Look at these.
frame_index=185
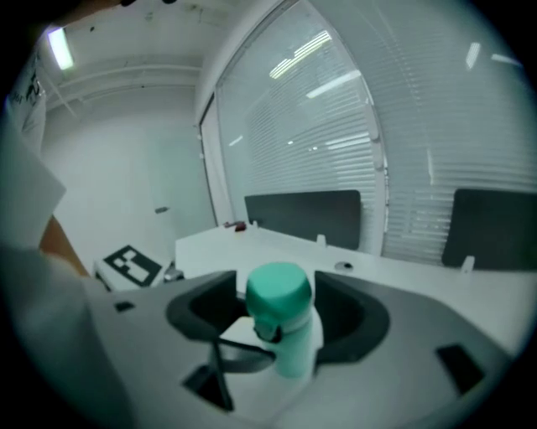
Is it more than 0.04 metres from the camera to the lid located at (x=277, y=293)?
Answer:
Yes.
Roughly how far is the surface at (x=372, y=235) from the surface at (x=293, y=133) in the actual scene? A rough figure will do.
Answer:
Roughly 0.58 metres.
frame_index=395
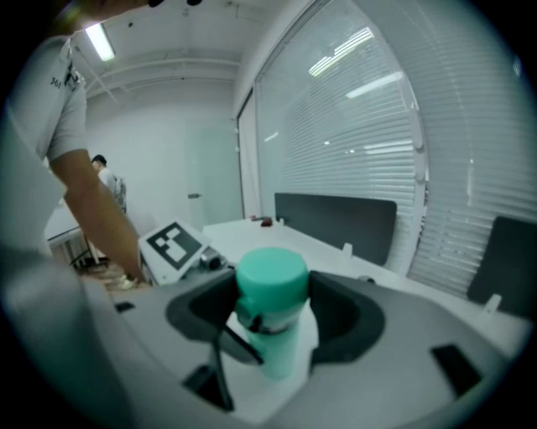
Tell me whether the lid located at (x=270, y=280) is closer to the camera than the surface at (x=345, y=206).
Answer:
Yes.
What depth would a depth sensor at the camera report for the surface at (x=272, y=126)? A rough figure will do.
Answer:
0.96 metres or so.
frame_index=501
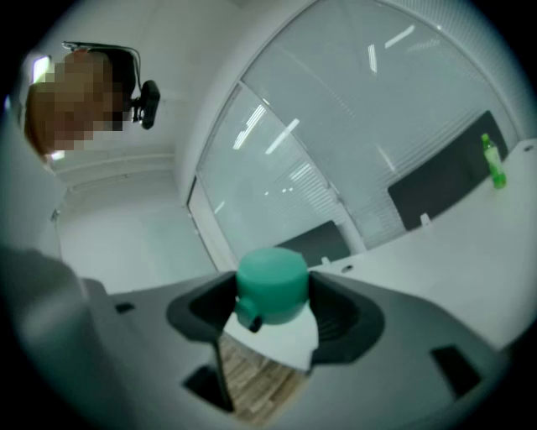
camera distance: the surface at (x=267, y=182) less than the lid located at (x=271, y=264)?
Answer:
No.
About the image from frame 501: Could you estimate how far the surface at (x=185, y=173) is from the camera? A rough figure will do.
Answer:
I'd estimate 1.89 metres.
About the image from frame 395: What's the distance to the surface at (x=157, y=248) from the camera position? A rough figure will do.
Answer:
It's roughly 0.11 metres from the lens.
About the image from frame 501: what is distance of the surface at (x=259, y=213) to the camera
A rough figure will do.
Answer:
About 1.03 metres.
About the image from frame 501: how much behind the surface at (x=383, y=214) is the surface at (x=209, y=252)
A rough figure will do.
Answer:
It's 1.61 metres farther away.
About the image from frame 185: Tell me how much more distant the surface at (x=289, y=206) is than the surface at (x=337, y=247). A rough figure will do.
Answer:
The surface at (x=289, y=206) is 0.15 metres farther back.
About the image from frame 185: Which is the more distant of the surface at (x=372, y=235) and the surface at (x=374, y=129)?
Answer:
Farther: the surface at (x=372, y=235)
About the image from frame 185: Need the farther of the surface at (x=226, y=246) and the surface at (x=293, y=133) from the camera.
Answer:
It would be the surface at (x=226, y=246).
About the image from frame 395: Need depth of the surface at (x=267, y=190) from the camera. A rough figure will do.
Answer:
Roughly 1.21 metres.
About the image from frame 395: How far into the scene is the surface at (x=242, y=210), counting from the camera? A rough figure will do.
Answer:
2.25 metres, roughly.
